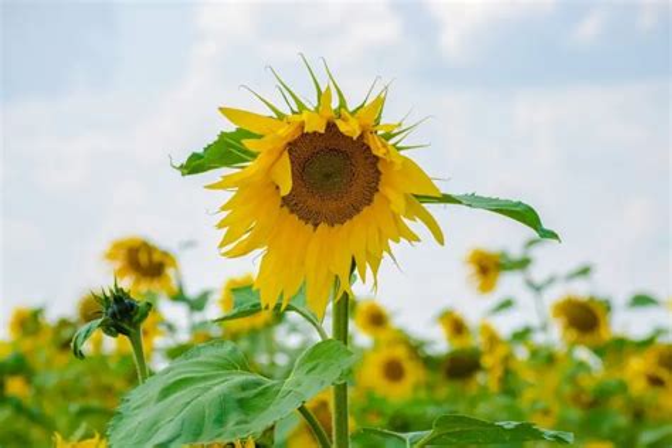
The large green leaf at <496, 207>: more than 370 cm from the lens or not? No.
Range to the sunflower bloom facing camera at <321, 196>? About 181 cm.
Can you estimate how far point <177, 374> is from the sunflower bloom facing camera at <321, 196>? About 33 cm.
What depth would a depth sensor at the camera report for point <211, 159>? About 165 cm.
